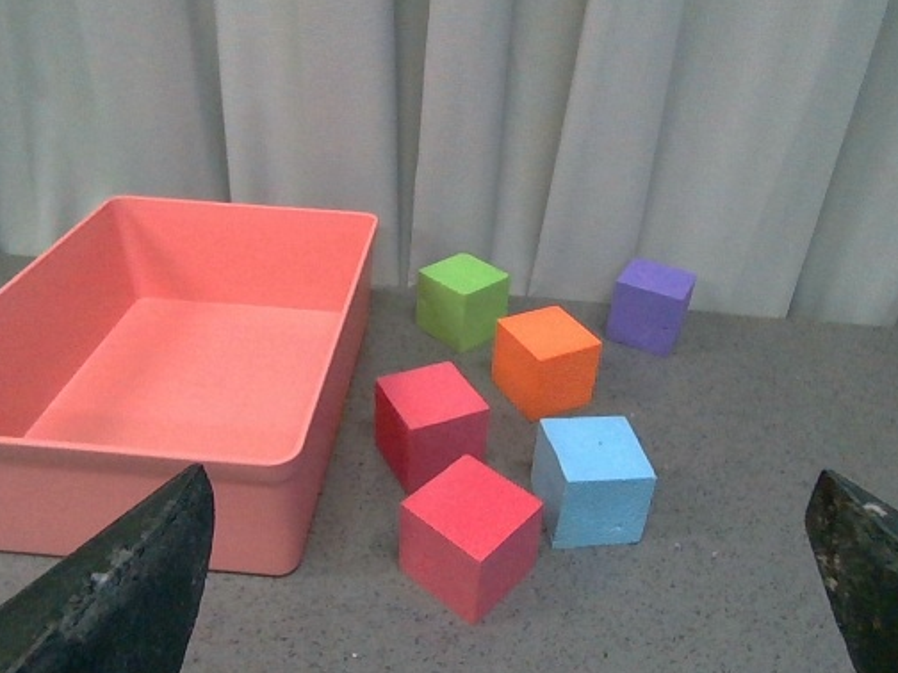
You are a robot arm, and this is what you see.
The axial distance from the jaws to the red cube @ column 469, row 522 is 8.6 in.
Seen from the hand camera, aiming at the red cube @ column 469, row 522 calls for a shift down.
